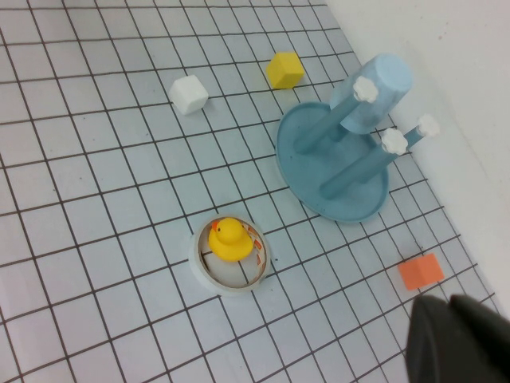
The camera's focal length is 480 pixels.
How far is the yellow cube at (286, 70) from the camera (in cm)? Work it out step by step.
Physical span ≈ 5.3 cm
Edge pixels: (266, 70), (304, 70)
Span in the image = 304 - 266 = 38 px
Depth = focal length * physical span / span in the image = 480 * 5.3 / 38 = 66.9 cm
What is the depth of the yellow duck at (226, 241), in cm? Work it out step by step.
Physical span ≈ 4.3 cm
Edge pixels: (211, 250), (246, 230)
Span in the image = sqrt((246 - 211)^2 + (250 - 230)^2) = 40 px
Depth = focal length * physical span / span in the image = 480 * 4.3 / 40 = 51.6 cm
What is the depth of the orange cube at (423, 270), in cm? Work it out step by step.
Physical span ≈ 5.0 cm
Edge pixels: (402, 278), (439, 265)
Span in the image = sqrt((439 - 402)^2 + (278 - 265)^2) = 39 px
Depth = focal length * physical span / span in the image = 480 * 5.0 / 39 = 61.5 cm
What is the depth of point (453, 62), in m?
0.687
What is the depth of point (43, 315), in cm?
43.9
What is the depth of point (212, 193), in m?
0.569
